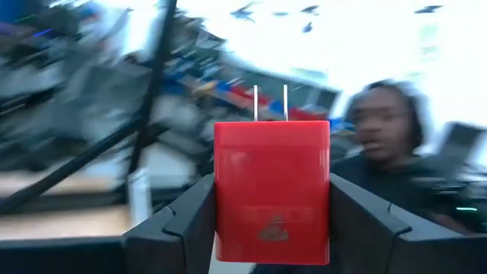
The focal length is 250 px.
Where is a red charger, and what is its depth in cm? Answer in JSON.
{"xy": [271, 153], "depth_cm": 9.3}
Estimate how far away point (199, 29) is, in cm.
245.0
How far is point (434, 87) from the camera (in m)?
2.007
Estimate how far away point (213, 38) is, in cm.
247.0
